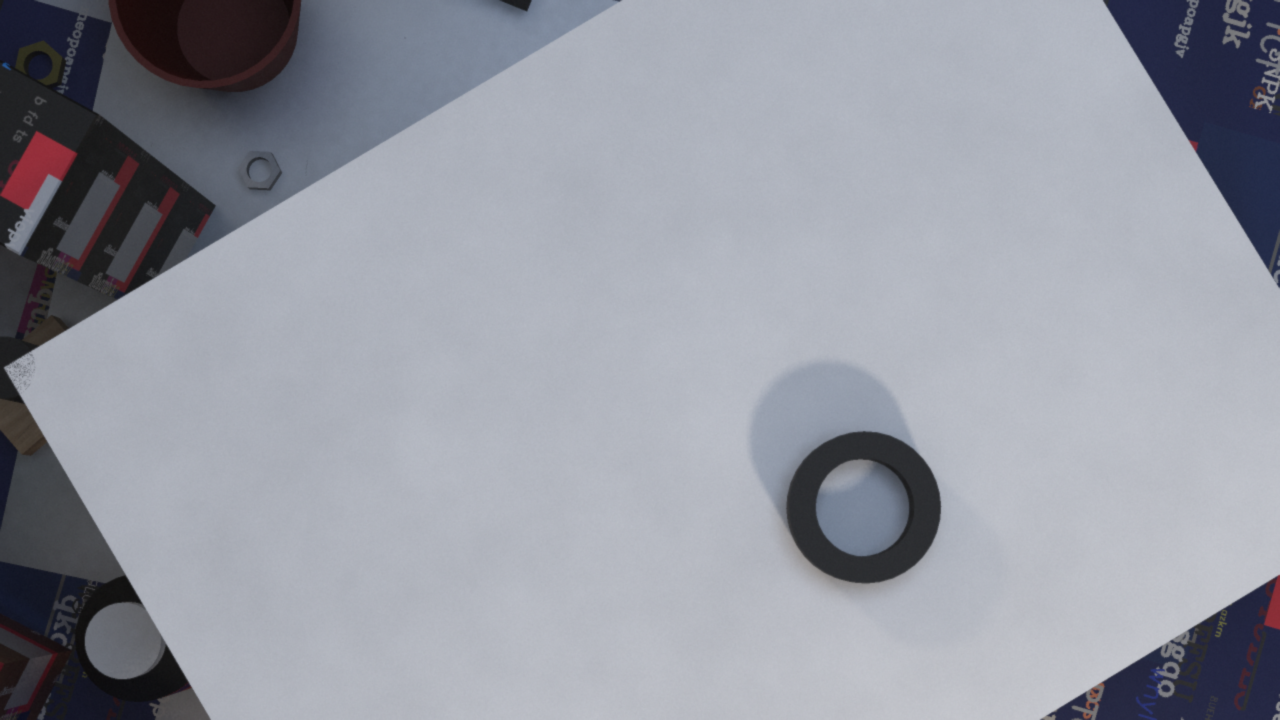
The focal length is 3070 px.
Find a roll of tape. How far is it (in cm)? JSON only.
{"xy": [913, 484], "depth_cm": 99.9}
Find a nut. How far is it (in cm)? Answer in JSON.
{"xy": [248, 163], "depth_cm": 134.1}
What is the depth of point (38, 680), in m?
1.289
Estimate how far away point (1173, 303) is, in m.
1.021
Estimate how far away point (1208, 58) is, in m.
1.352
